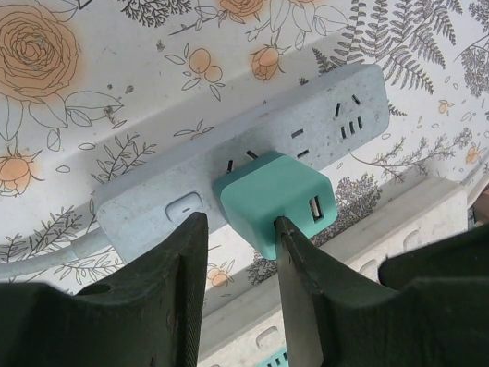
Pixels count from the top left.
**Describe the pale grey power strip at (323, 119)'s position with the gripper's fingertips as the reference point: three values x, y, z in mm, camera axes x right, y down, z forward.**
47, -50, 49

**The camera defines the axes x right, y down, z forward. What's the position of the teal plug relative to it in mm?**
16, 5, 156

